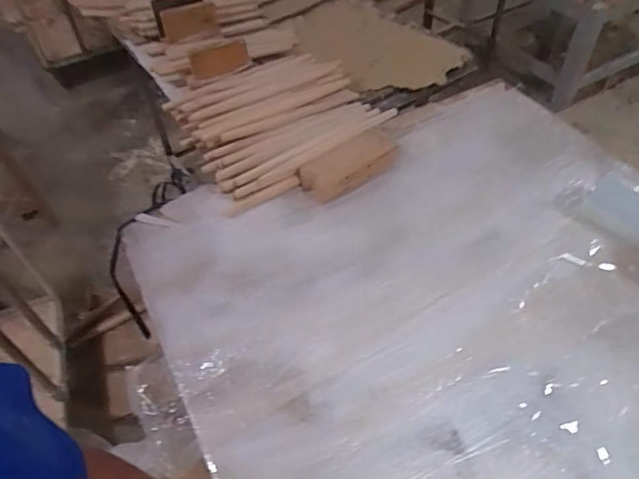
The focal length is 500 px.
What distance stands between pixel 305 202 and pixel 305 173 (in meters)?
0.059

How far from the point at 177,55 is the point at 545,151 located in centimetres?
92.6

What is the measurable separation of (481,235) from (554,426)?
0.364m

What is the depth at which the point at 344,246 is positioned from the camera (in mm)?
943

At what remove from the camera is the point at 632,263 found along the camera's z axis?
2.889 feet

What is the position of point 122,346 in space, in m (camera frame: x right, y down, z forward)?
(-0.663, 0.360, 1.679)

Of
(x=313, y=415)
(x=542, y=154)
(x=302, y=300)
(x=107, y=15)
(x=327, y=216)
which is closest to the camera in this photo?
(x=313, y=415)

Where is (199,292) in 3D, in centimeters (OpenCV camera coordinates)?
(-21.5, 9.4, 89.0)

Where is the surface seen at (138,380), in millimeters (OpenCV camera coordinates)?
(-300, 233, 826)

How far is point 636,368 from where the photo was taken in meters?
0.774

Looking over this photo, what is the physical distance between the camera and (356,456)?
70.1 cm

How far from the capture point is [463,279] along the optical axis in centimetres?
89.0

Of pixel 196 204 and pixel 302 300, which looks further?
pixel 196 204

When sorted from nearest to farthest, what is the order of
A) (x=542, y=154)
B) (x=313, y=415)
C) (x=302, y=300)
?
(x=313, y=415)
(x=302, y=300)
(x=542, y=154)

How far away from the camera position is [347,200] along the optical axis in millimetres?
1030

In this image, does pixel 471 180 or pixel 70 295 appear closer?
pixel 471 180

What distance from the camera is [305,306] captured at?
2.838 ft

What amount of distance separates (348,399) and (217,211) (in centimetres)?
48.5

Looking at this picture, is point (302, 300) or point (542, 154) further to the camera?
point (542, 154)

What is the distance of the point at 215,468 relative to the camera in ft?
2.335

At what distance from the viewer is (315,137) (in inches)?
42.30

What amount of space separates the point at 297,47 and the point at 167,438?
3.357 ft

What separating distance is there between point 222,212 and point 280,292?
0.248 meters
